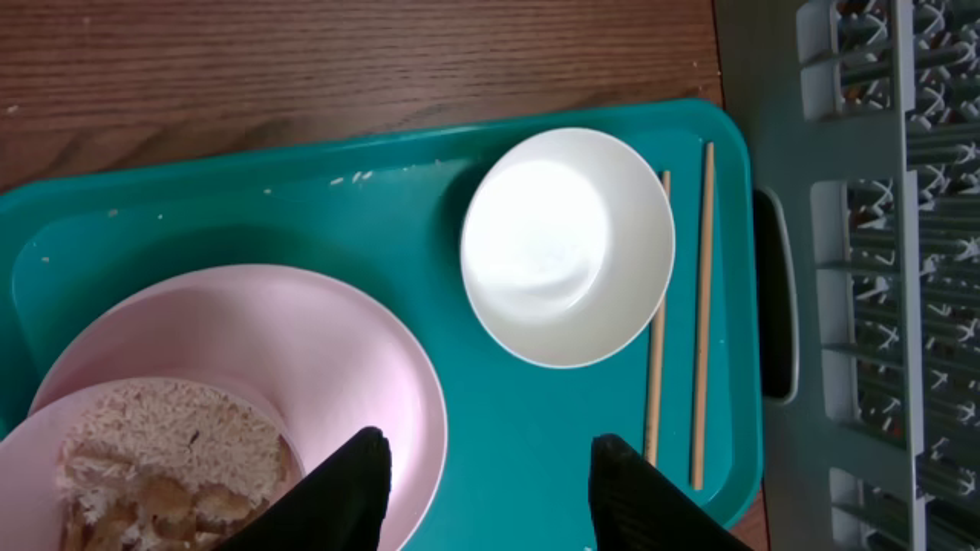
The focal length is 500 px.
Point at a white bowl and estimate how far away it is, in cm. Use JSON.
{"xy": [567, 244], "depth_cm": 29.7}
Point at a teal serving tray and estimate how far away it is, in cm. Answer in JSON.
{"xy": [201, 199], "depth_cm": 23.5}
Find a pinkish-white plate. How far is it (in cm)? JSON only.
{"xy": [291, 345], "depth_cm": 25.1}
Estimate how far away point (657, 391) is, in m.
0.329
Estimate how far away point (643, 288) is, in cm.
27.7
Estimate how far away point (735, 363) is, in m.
0.350
